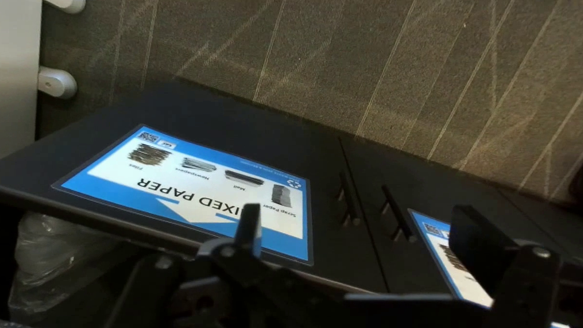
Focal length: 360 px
The point at [95, 53] — depth? Give it in cm.
93.8
How far is it from the point at [346, 273] over to the point at [285, 23]? Give it in cm.
69.7
So how far away from us is the point at [285, 23] in this picture? Give it in cm.
90.5
